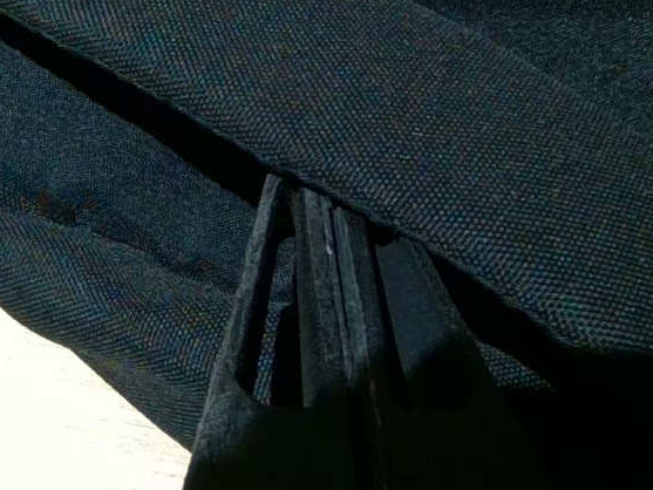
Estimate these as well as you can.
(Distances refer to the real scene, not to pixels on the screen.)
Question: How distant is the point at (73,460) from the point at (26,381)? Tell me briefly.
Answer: roughly 2.6 cm

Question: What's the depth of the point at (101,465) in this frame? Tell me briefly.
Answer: The point at (101,465) sits about 19.0 cm away.

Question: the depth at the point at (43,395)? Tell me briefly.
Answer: Depth: 19.7 cm.

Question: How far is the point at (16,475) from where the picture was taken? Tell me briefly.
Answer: The camera is 18.7 cm from the point at (16,475).

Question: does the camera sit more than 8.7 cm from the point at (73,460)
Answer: Yes

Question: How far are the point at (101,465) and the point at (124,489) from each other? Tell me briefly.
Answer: Just about 0.8 cm.

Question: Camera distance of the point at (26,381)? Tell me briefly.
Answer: It's 19.9 cm away.

